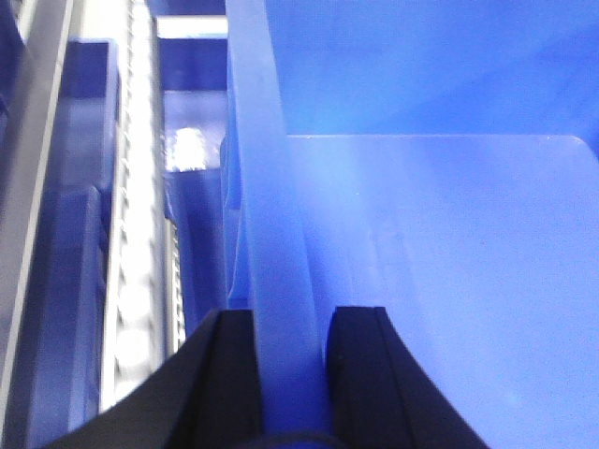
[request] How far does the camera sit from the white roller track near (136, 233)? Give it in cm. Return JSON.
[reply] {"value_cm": 38.8}
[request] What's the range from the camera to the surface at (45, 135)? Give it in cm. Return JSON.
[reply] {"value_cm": 40.4}
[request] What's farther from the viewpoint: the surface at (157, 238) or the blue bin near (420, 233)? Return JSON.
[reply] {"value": "surface at (157, 238)"}
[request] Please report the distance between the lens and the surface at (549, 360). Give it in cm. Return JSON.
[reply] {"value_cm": 28.7}
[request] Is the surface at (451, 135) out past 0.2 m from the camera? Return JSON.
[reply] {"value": true}
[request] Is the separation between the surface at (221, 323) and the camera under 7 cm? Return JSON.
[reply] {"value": false}
